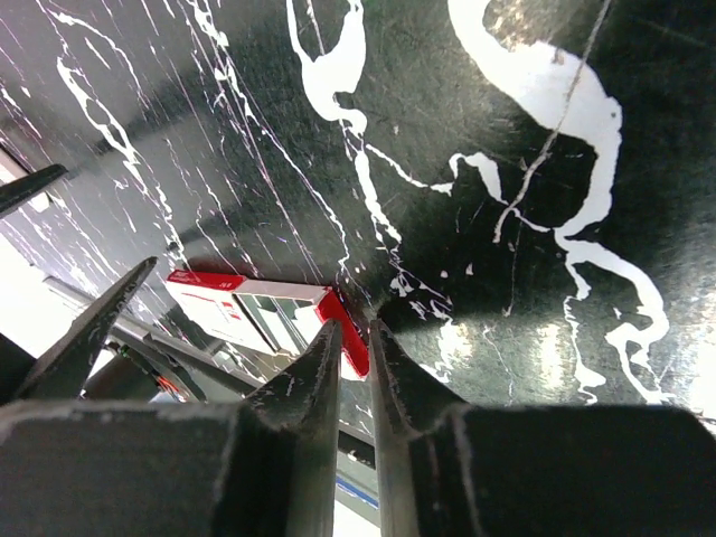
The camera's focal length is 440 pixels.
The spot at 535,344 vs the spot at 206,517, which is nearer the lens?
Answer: The spot at 206,517
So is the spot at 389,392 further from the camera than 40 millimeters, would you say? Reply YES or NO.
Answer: YES
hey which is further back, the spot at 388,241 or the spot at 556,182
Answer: The spot at 388,241
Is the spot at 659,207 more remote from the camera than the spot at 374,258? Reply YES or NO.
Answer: NO
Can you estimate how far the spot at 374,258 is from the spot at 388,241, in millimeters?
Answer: 11 millimeters
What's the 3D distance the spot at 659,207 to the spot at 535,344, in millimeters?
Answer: 49 millimeters
